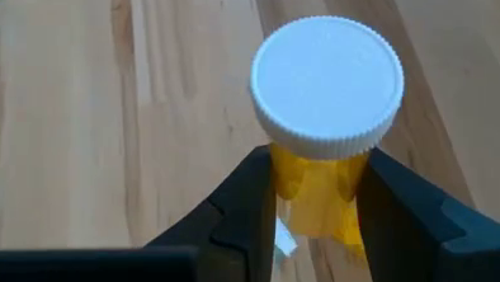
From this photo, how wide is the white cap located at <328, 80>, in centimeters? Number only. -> 2.5
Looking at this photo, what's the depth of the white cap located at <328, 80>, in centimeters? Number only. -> 6.9
